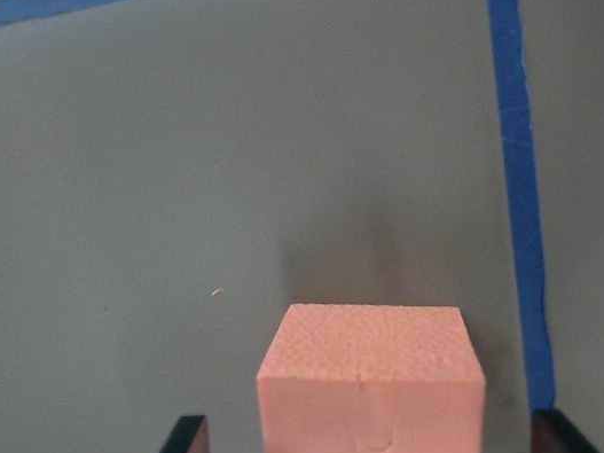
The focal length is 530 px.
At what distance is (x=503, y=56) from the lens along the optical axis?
0.558 ft

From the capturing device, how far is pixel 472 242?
0.181 meters

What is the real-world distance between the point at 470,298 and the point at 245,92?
0.106 metres

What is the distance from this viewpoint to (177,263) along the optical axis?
199mm

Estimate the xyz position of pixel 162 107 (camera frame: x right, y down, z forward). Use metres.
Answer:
(-0.049, -0.042, 0.190)

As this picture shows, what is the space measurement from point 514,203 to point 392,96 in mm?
55

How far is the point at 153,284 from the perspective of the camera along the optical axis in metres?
0.202

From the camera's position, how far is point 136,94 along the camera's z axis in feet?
0.625

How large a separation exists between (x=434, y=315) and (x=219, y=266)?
79 mm

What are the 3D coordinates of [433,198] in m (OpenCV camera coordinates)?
(0.045, -0.009, 0.181)

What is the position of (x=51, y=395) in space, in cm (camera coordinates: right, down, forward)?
(-10.1, 6.8, 21.7)

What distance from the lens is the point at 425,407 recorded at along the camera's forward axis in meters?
0.128

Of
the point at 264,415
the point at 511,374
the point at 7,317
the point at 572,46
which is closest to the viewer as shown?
the point at 264,415

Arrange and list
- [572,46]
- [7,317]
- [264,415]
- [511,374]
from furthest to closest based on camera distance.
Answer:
1. [7,317]
2. [511,374]
3. [572,46]
4. [264,415]

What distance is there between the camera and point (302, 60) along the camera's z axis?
0.180 meters

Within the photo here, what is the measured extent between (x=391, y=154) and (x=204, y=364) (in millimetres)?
105

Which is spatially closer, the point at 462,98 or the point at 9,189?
the point at 462,98

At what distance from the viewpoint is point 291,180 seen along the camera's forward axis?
0.187m

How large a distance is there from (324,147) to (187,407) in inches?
4.49

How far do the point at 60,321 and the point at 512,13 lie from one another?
19.7 cm

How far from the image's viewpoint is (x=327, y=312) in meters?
0.174

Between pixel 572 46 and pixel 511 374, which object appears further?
pixel 511 374

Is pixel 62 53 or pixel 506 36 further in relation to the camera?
pixel 62 53
